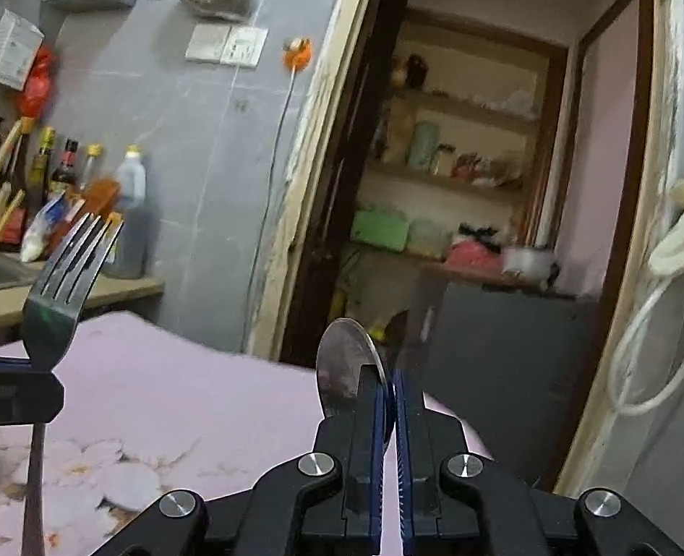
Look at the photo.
From the camera's point of view, is pixel (609,184) or pixel (563,445) farther away? Pixel (609,184)
What's the z-distance of pixel (624,95) from the camera? About 123 centimetres
How much distance separates the camera from pixel (223,423)? About 37 centimetres
Range to pixel (357,32)? About 82 centimetres
If I'm looking through this camera, how far away is pixel (410,281)? About 211 centimetres
